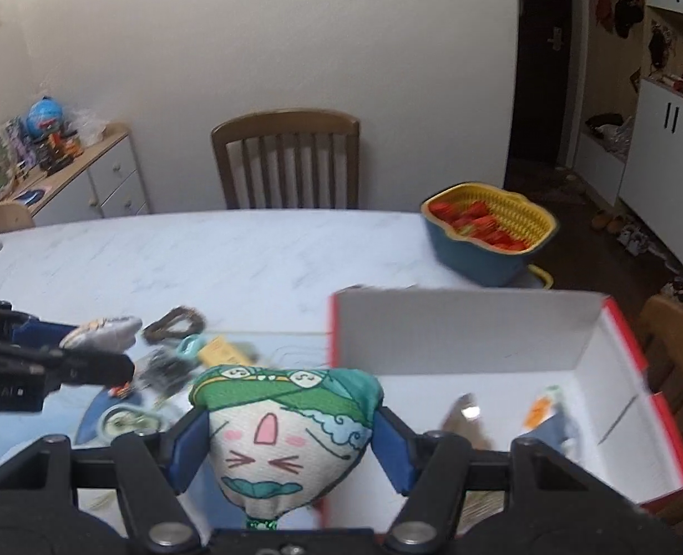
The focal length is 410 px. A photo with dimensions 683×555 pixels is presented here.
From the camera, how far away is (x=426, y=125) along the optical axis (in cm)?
127.5

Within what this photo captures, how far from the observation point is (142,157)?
1312 millimetres

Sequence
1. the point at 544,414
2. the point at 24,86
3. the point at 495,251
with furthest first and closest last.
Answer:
1. the point at 24,86
2. the point at 495,251
3. the point at 544,414

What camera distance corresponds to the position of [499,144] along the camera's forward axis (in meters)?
1.300

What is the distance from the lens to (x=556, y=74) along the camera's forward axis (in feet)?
8.165

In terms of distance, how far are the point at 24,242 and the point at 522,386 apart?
3.091ft

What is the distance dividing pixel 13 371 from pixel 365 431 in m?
0.129

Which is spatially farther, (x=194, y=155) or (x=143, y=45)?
(x=194, y=155)

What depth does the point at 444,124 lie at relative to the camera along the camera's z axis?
126.9 centimetres

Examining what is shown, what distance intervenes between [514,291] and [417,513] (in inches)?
13.18

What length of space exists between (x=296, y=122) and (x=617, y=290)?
1.705m

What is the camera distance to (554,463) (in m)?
0.078

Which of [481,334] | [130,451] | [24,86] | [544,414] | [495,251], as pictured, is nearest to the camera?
[130,451]

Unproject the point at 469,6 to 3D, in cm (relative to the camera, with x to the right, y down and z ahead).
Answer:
(41.2, -83.6, 103.1)

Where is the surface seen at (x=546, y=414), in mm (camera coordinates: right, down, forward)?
(187, 116, 322)

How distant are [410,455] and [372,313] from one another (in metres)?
0.277

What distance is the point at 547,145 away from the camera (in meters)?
2.807

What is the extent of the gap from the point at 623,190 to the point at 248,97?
2.278m

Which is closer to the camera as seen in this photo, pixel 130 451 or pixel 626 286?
pixel 130 451

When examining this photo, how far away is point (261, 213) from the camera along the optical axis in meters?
0.706

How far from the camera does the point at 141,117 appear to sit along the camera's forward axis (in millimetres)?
1223

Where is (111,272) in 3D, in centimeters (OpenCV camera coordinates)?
(-36.4, -1.4, 58.7)

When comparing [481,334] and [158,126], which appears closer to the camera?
[481,334]
